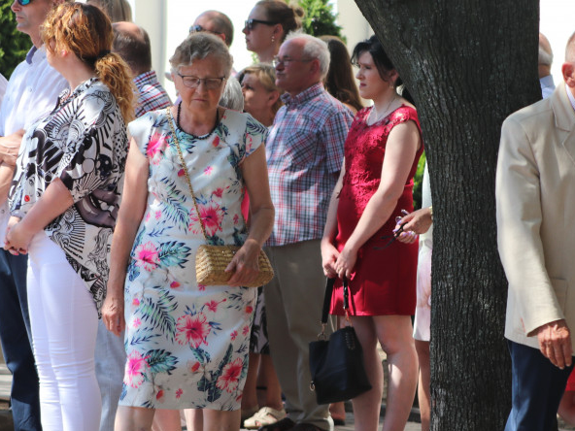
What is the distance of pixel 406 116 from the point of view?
11917 mm

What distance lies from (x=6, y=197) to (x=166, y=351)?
1469mm

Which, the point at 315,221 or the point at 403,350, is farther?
the point at 315,221

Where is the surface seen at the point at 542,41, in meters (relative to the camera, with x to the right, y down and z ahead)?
(1.48, -1.01, 13.90)

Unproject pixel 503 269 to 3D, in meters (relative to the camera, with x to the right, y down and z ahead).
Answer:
(0.81, 0.20, 8.93)

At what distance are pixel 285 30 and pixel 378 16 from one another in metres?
7.17

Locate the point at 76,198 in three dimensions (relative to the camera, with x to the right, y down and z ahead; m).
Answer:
(-0.91, -0.07, 10.32)

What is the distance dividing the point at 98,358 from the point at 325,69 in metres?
3.73

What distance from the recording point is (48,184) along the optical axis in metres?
10.3

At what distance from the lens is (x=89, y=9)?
10584 mm

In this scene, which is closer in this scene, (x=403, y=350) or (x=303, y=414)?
(x=403, y=350)

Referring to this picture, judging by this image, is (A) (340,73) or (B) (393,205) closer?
(B) (393,205)

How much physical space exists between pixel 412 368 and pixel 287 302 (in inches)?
106

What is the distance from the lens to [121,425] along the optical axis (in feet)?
33.1

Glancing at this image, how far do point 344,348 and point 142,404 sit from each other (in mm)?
2119

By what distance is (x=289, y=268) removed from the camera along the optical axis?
14662mm

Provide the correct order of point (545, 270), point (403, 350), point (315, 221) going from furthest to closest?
point (315, 221)
point (403, 350)
point (545, 270)

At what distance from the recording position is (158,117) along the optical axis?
10426 mm

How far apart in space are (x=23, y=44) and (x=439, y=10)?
2725 centimetres

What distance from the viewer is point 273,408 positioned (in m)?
15.6

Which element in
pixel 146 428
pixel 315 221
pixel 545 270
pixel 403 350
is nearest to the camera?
pixel 545 270

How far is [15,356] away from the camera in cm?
1136

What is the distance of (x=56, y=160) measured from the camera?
10288mm
